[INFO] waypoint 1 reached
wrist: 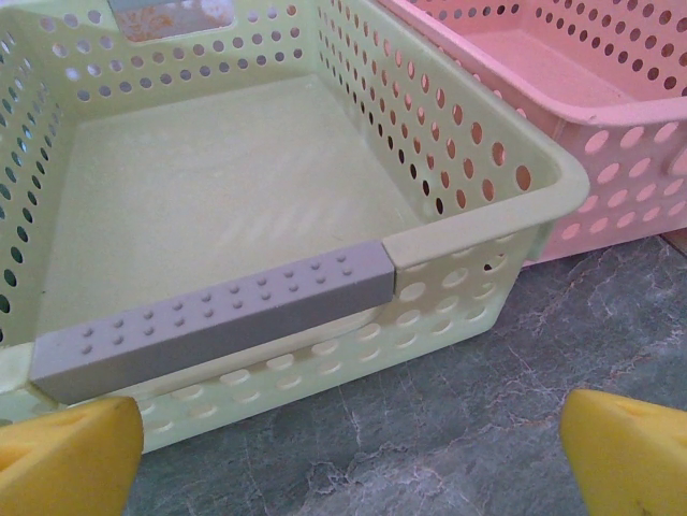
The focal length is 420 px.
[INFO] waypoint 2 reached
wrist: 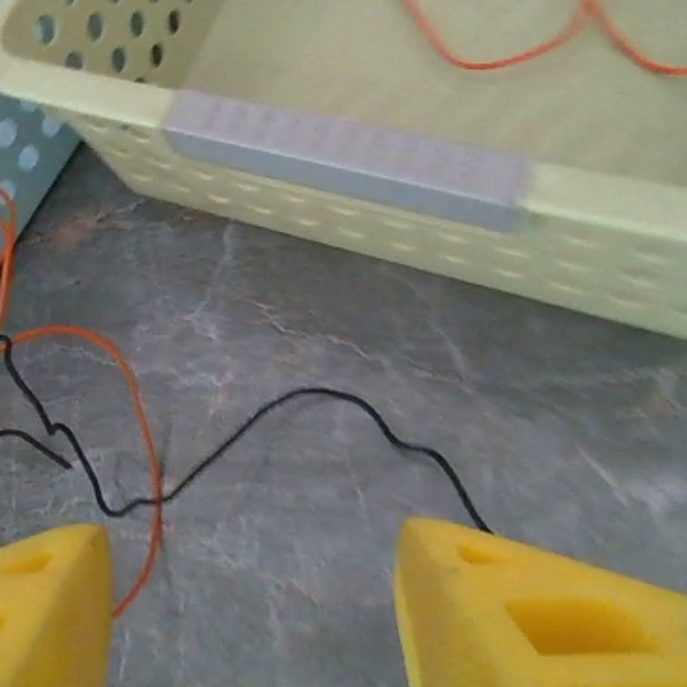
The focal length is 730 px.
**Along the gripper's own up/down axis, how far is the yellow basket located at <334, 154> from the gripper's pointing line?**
That's 3.0 centimetres up, gripper frame.

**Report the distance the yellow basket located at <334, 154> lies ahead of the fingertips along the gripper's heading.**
Around 7.6 centimetres forward.

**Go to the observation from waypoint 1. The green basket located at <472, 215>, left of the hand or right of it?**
The green basket located at <472, 215>? right.

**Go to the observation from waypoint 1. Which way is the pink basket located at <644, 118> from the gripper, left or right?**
Pretty sure it's right.

